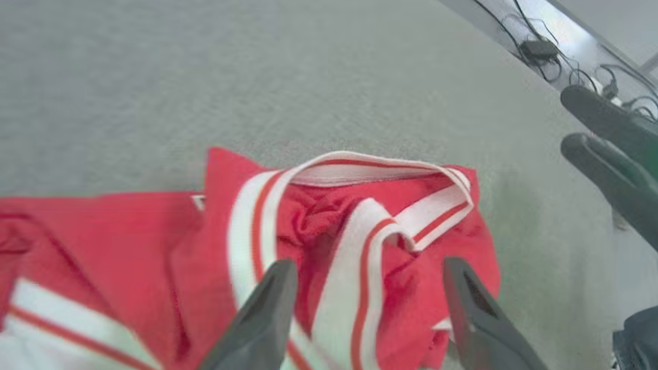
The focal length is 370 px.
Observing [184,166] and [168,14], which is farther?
[168,14]

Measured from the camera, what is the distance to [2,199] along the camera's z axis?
180 millimetres

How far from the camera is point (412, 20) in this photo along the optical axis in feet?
1.290

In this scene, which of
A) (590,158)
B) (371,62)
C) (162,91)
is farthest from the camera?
(371,62)

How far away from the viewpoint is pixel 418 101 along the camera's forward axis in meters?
0.317

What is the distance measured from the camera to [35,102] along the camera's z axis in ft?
0.737

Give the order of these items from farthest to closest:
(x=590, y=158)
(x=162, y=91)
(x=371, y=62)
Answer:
1. (x=371, y=62)
2. (x=162, y=91)
3. (x=590, y=158)

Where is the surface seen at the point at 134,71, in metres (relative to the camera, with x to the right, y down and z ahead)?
(-0.124, -0.072, 0.254)

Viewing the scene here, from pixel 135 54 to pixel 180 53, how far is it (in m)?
0.027

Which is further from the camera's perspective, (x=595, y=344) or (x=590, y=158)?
(x=595, y=344)

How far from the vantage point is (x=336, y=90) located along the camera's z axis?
29.4 centimetres

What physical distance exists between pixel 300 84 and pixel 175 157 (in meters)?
0.109

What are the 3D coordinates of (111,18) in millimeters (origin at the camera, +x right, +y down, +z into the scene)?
(-150, -115, 276)

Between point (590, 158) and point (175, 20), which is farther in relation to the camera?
point (175, 20)

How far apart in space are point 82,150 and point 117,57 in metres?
0.077

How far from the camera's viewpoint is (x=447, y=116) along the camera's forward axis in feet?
1.049

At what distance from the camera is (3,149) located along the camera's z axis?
8.04 inches

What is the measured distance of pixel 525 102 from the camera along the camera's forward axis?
1.234 ft

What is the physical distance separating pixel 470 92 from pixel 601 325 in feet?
0.788

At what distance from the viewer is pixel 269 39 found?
30.7 centimetres

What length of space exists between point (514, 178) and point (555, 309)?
115mm

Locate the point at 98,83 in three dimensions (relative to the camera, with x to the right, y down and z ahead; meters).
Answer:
(-0.139, -0.061, 0.242)

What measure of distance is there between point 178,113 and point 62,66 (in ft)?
0.243
